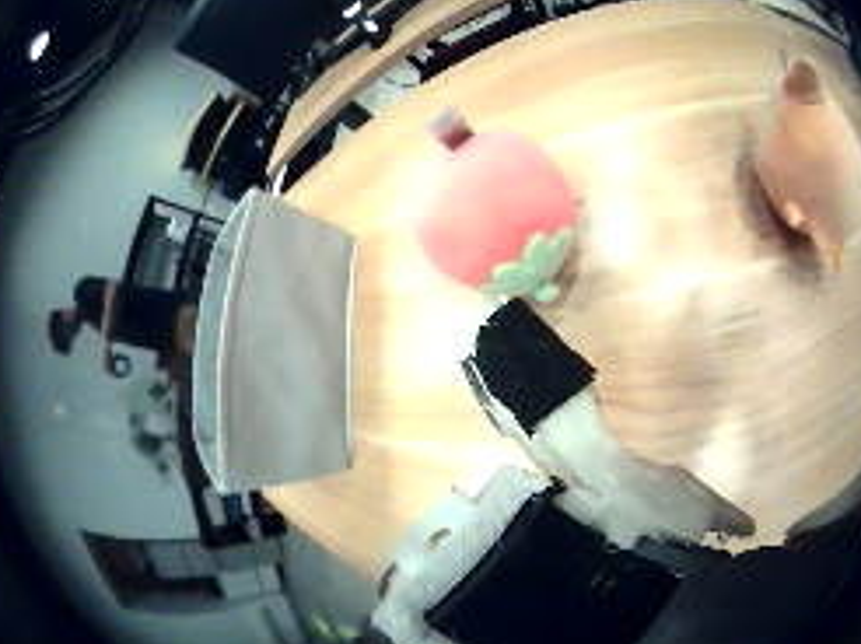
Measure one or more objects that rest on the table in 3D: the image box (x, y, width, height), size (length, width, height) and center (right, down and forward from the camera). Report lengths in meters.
1. red strawberry plush toy: [416, 108, 162, 196], [0.106, 0.100, 0.093], [0.056, -0.072, 0.181] m

